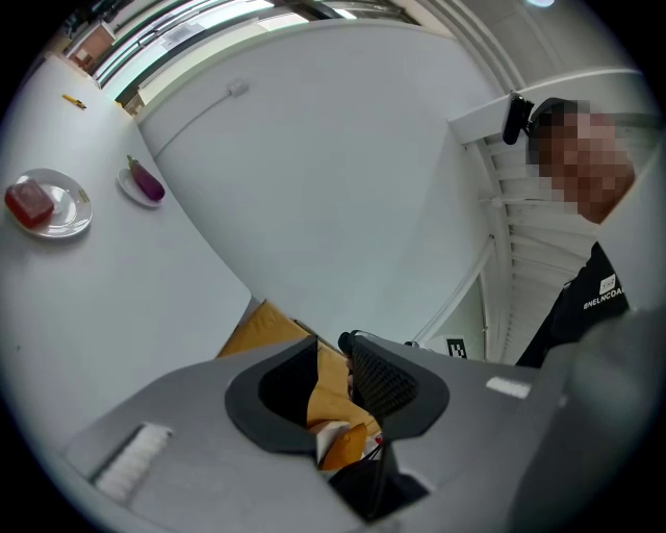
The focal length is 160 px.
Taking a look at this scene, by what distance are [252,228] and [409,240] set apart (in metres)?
0.742

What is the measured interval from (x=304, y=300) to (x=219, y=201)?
0.562 metres

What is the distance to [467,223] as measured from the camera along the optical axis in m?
0.843

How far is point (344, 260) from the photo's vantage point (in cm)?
70.9

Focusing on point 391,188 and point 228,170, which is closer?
point 228,170

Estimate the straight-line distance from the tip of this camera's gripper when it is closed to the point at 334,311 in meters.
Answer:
0.694

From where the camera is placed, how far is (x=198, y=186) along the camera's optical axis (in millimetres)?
470

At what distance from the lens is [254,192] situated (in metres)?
0.539

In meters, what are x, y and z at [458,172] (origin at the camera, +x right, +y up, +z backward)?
(0.744, 0.549, -0.724)

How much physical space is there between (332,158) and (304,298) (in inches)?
24.55

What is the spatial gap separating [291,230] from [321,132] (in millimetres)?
427

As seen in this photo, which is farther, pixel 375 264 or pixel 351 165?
pixel 375 264

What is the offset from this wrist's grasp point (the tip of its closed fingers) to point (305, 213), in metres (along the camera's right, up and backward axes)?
(-0.129, 0.252, -0.501)

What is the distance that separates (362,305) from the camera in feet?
2.650

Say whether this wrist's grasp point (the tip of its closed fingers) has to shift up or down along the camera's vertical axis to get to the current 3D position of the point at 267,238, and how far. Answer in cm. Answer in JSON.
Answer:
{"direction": "up", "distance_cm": 15.1}

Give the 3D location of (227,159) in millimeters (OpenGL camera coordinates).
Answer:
(-419, 402, -473)

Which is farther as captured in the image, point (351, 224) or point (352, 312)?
point (352, 312)

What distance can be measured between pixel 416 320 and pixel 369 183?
901 millimetres

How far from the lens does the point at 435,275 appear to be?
0.884 meters

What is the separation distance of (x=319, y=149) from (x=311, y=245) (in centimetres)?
39.9

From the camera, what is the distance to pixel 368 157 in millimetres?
603

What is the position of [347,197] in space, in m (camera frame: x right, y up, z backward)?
(0.050, 0.278, -0.631)

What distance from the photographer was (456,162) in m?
0.704

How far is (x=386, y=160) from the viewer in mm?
622

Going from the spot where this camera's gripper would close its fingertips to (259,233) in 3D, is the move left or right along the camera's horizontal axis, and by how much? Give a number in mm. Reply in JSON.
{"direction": "left", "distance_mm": 313}
